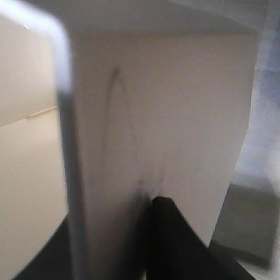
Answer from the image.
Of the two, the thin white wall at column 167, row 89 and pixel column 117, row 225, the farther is the thin white wall at column 167, row 89.
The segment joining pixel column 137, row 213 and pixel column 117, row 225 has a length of 1.6 cm.
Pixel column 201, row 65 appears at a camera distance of 15.7 cm.
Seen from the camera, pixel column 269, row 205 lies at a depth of 74.4 cm.
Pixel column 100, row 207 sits 8.8 cm from the camera.
